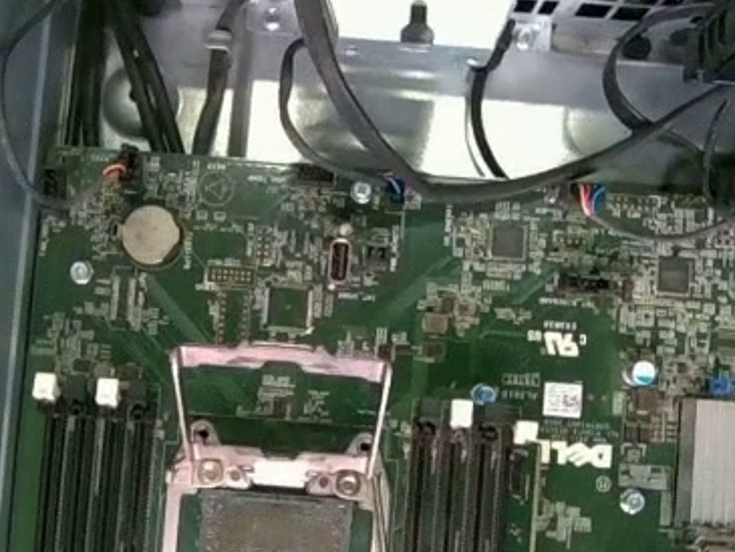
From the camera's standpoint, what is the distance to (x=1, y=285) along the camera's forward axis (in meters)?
0.25

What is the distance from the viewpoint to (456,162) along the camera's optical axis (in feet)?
0.99

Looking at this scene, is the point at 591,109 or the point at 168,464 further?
the point at 591,109

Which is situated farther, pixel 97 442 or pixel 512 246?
pixel 512 246

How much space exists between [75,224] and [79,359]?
4.7 centimetres

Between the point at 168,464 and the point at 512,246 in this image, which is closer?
the point at 168,464

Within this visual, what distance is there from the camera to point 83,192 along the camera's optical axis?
0.859 ft

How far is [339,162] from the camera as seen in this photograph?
283 millimetres

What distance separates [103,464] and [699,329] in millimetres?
210

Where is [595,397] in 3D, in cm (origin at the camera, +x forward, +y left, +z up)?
(27.8, -7.8, -4.2)

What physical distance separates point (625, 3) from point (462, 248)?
0.335 feet

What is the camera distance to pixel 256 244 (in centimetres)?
27.8

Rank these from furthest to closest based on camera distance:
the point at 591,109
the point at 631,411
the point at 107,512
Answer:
the point at 591,109
the point at 631,411
the point at 107,512

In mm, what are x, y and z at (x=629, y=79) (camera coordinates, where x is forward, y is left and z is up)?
(310, -96, 72)

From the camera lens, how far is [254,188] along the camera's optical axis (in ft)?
0.92

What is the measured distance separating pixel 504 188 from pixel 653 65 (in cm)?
8.5

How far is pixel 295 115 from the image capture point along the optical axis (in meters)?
0.30

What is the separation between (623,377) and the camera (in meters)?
0.28

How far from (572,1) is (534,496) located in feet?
0.56

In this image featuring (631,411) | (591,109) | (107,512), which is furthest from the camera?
(591,109)

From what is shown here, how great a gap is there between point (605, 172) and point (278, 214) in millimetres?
119

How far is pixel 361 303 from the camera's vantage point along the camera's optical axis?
278 millimetres

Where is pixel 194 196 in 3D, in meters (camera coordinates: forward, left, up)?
(0.279, 0.060, 0.027)
